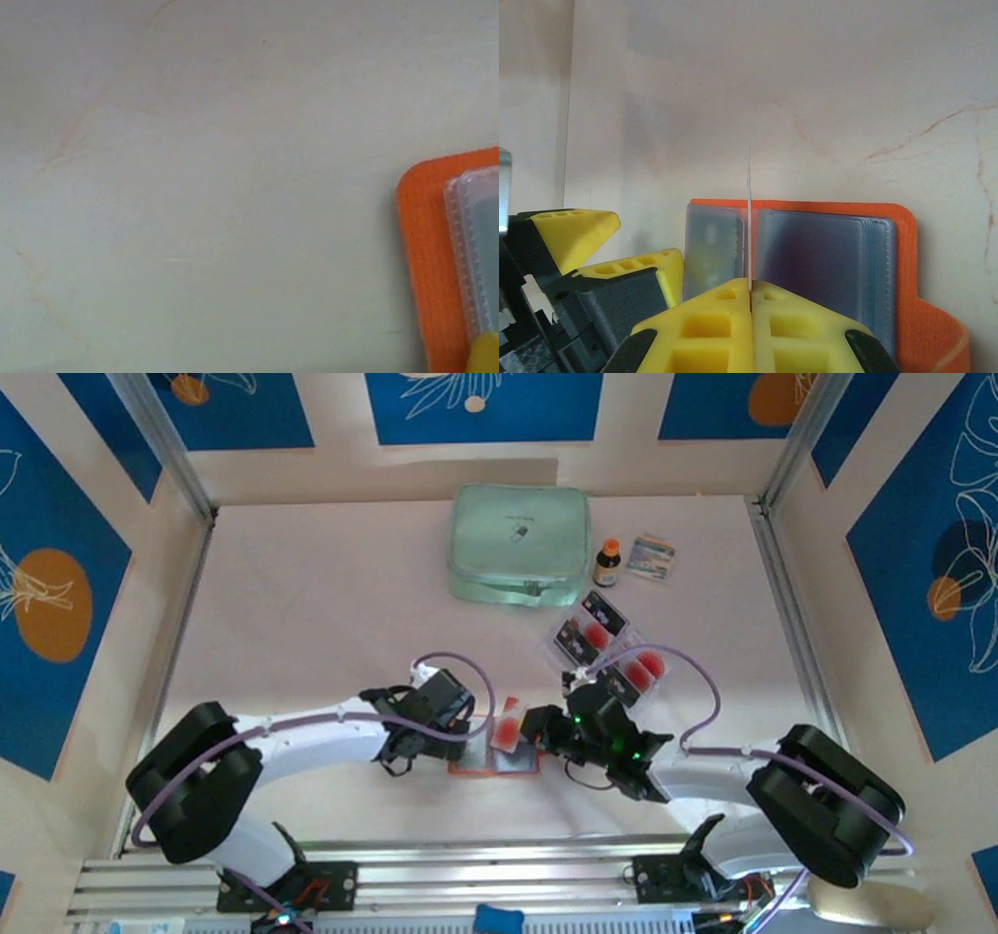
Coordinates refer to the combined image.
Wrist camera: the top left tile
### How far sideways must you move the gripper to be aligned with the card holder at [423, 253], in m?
Right by 0.04 metres

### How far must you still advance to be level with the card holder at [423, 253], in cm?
2 centimetres

